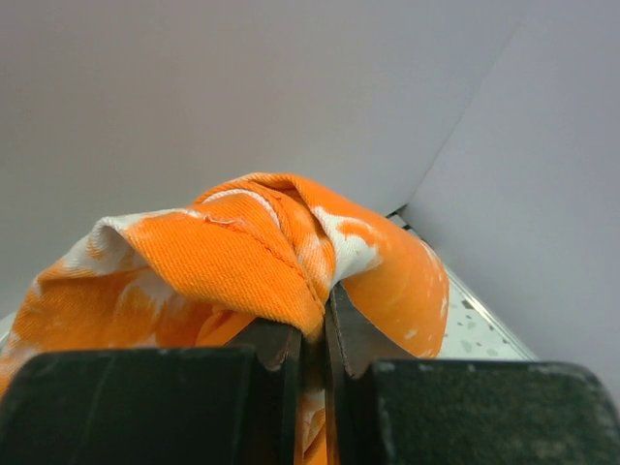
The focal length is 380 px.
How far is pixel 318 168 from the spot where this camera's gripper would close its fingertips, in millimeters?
199

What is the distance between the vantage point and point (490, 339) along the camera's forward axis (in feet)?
1.438

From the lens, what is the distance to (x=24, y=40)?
5.47 inches

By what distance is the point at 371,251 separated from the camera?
0.133 metres

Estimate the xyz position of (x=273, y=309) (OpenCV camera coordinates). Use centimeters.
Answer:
(-1.1, 1.8, 9.4)

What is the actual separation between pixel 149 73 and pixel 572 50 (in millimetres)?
367

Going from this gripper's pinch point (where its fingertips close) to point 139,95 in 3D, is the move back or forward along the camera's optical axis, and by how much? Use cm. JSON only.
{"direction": "forward", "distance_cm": 3.2}

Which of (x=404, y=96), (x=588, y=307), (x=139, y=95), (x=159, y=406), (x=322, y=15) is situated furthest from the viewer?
(x=588, y=307)

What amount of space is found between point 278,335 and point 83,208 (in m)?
0.175

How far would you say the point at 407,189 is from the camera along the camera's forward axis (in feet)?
1.682

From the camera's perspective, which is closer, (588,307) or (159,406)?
(159,406)

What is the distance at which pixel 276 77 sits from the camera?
0.746 ft

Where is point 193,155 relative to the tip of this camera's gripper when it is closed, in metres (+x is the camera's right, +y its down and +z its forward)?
(-0.074, -0.068, 0.082)

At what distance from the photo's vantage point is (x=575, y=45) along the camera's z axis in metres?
0.342

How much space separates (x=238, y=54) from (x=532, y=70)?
0.317 meters

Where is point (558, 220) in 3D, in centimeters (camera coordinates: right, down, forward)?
(25.9, -1.9, 40.7)

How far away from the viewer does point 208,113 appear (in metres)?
0.216

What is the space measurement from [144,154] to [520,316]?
467 millimetres

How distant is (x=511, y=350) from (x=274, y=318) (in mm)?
429

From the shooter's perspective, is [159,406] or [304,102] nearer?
[159,406]

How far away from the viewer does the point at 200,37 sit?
0.590 ft

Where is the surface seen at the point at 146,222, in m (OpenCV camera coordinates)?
(-0.044, -0.004, 0.099)

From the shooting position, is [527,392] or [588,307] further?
[588,307]

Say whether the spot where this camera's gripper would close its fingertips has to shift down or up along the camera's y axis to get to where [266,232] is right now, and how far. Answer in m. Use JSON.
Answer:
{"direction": "up", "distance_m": 0.020}

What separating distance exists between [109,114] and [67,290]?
0.347 feet

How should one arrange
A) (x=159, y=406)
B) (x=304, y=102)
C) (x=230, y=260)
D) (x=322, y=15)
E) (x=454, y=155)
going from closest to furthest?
(x=159, y=406)
(x=230, y=260)
(x=322, y=15)
(x=304, y=102)
(x=454, y=155)

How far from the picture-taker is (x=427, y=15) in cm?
27.4
